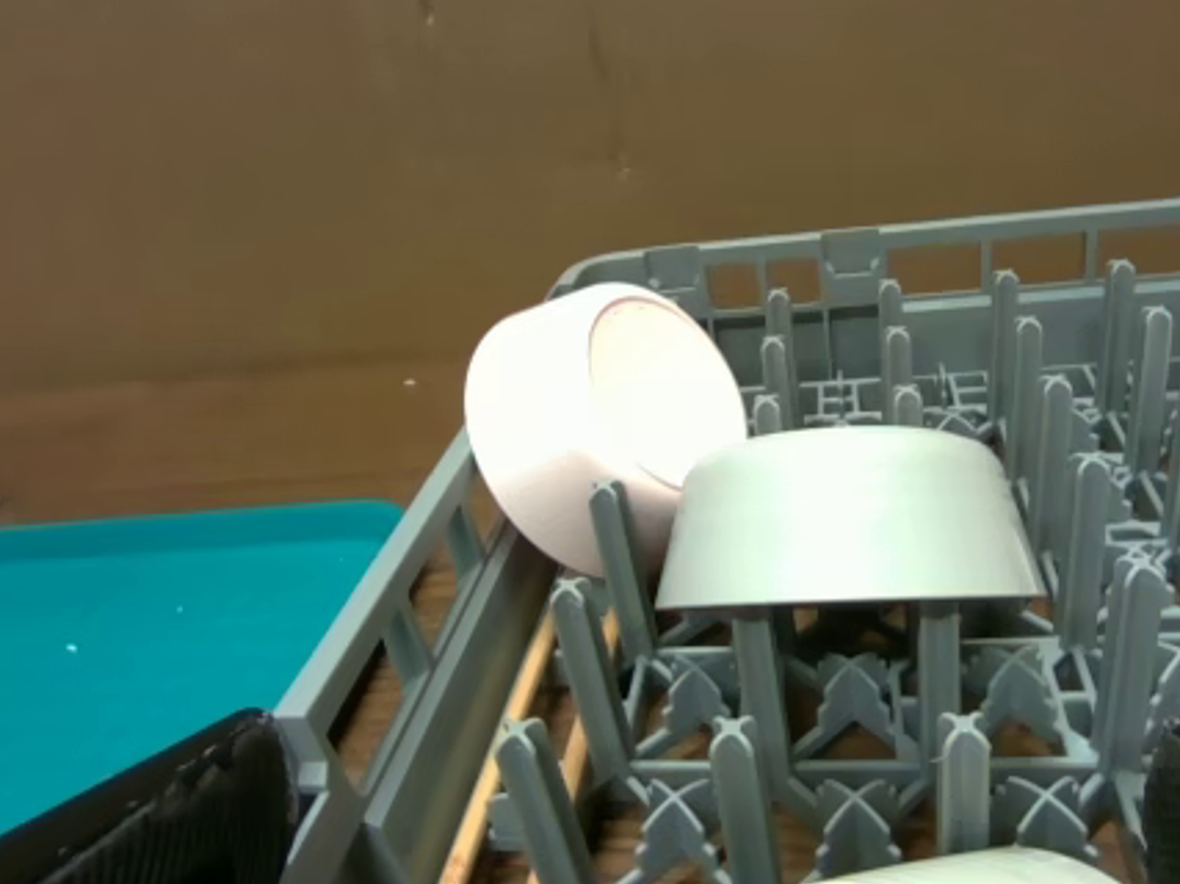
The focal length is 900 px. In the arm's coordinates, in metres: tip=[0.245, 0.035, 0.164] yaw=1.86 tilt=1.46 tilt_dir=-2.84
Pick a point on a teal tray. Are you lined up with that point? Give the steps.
Teal tray: at (67, 642)
Going straight down, the gripper lands: below the picture
Offset right in the picture ≈ -0.334 m
Offset up in the picture ≈ 0.242 m
Picture right, in the arm's axes = (cos(yaw), sin(yaw)) = (cos(1.86), sin(1.86)) = (-0.285, 0.958)
Picture up, in the arm's axes = (-sin(yaw), cos(yaw)) = (-0.958, -0.285)
Move = offset right · picture right + offset up · picture up = -0.334 · (-0.285, 0.958) + 0.242 · (-0.958, -0.285) = (-0.137, -0.389) m
Target = tip + move = (0.245, 0.035) + (-0.137, -0.389) = (0.108, -0.354) m
Length of the move = √((-0.137)² + (-0.389)²) = 0.412 m
Lined up (within 0.02 m)? 0.412 ≥ 0.02, so no
